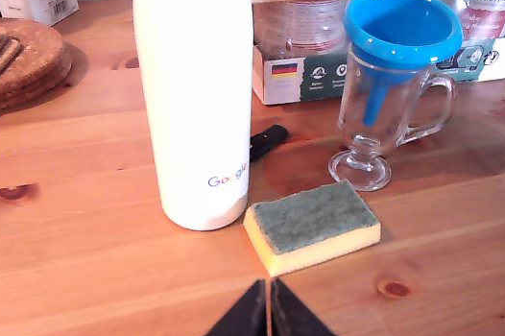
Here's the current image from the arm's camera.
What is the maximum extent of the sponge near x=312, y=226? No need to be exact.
Probably 86 mm.
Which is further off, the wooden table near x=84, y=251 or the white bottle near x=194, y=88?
I'd go with the wooden table.
